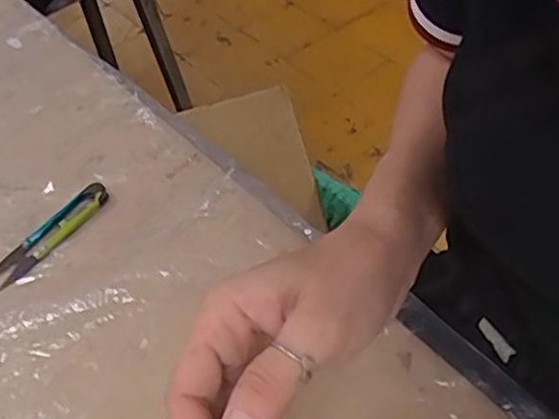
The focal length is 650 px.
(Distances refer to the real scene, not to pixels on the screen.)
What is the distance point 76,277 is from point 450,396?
0.786ft

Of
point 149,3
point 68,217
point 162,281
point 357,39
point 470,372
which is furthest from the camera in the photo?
point 357,39

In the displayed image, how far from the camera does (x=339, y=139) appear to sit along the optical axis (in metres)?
1.497

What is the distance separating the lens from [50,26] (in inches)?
23.89

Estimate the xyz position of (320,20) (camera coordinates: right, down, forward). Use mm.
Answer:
(112, -522, 1808)

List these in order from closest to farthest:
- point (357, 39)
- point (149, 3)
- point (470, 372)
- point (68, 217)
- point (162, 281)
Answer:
point (470, 372)
point (162, 281)
point (68, 217)
point (149, 3)
point (357, 39)

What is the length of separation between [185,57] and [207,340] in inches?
60.08

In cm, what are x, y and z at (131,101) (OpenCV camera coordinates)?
(-12.1, -8.8, 53.9)

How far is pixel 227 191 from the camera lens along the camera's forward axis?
0.465 metres

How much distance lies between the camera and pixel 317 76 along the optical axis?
1.650 meters

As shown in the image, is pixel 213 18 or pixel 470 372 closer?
pixel 470 372

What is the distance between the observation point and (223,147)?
907mm

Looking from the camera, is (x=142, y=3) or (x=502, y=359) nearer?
(x=502, y=359)

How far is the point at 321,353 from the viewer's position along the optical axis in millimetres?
242

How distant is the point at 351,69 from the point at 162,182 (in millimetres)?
1257

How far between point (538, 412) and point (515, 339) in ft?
0.148

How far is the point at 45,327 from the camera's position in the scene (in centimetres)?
39.7

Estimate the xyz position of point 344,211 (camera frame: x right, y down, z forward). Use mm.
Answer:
(93, 3, 940)

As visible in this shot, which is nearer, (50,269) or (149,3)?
(50,269)

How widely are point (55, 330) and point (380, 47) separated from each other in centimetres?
145.1

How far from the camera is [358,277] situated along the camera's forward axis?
256mm

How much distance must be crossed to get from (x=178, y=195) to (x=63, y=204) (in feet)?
0.267

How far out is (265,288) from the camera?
256mm
